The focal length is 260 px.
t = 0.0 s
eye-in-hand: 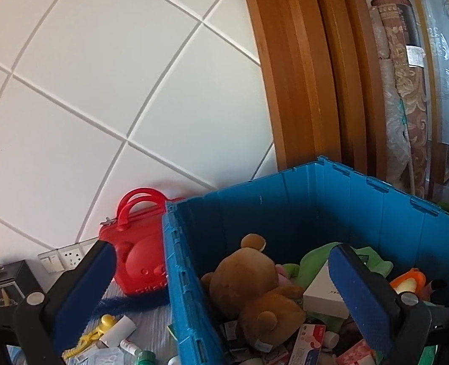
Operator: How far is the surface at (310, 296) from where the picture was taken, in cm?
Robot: 35.0 cm.
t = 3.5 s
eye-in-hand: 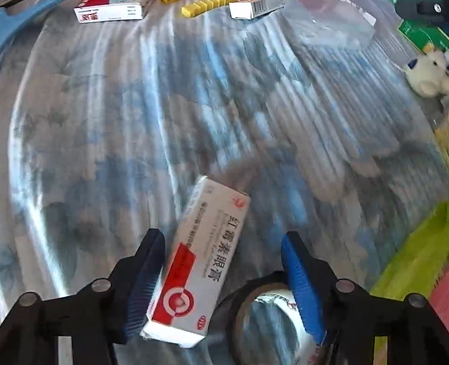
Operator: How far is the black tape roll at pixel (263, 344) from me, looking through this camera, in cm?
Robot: 11.1 cm.
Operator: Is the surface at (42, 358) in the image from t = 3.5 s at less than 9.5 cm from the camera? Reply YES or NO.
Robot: YES.
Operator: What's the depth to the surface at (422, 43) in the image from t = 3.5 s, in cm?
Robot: 24.8 cm.
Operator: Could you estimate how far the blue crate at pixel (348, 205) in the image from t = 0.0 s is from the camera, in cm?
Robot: 52.8 cm.
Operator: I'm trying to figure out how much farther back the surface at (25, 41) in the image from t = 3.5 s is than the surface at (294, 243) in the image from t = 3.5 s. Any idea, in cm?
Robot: 5.8 cm.
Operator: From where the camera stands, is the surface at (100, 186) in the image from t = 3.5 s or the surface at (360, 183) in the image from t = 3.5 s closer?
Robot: The surface at (100, 186) in the image from t = 3.5 s.
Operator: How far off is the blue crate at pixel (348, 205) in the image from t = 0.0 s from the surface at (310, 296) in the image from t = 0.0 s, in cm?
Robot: 26.0 cm.
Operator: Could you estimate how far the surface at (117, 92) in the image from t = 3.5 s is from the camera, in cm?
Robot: 15.8 cm.
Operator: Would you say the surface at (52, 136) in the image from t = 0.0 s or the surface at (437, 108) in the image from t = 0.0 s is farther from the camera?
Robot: The surface at (437, 108) in the image from t = 0.0 s.
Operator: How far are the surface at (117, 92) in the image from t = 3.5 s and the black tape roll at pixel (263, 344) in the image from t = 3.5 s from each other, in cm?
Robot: 17.6 cm.
